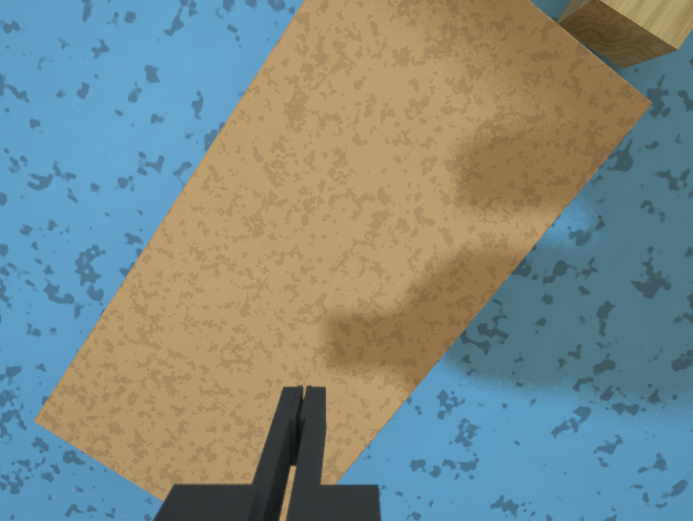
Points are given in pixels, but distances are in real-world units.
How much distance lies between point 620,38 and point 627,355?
0.523 ft

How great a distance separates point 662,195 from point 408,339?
0.154 meters

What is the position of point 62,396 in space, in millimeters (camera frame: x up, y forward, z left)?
(-59, 205, 123)

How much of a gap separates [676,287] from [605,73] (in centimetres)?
13.5

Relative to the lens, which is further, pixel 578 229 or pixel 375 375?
pixel 578 229

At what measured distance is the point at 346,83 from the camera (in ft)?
0.575

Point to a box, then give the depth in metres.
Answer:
(340, 231), 0.187 metres

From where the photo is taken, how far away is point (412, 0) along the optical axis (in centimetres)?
16.9

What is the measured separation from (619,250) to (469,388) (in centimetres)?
10.7

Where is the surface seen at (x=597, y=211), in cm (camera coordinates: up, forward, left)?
(2.5, 23.9, -12.7)

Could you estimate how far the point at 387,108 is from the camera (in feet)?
0.581

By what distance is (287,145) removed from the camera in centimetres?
18.1

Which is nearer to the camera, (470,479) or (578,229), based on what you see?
(578,229)

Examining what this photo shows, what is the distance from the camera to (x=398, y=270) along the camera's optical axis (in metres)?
0.190

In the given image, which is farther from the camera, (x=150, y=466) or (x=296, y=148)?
(x=150, y=466)

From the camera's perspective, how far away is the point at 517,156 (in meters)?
0.180

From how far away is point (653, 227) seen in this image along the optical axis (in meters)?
0.240

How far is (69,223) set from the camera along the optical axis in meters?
0.247
